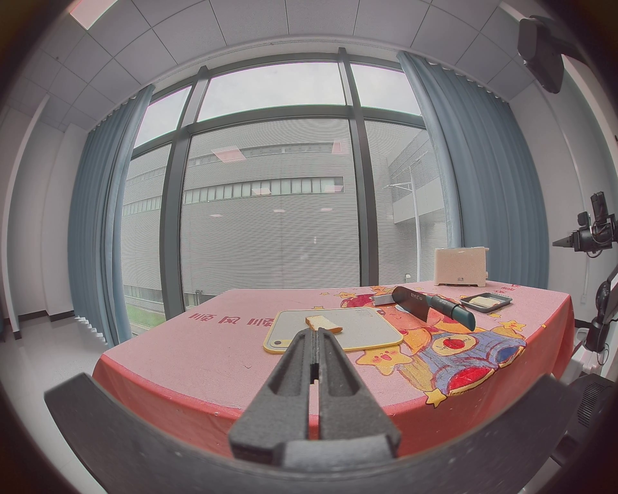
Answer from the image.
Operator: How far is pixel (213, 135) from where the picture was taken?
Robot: 117.6 cm
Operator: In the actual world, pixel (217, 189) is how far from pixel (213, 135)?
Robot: 54.2 cm
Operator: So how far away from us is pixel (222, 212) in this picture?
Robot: 116.9 cm
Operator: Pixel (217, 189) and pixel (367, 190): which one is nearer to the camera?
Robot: pixel (367, 190)
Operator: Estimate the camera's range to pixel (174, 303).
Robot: 106.7 cm
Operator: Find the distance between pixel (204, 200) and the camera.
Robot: 117.3 cm
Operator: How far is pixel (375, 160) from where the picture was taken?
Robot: 108.4 cm
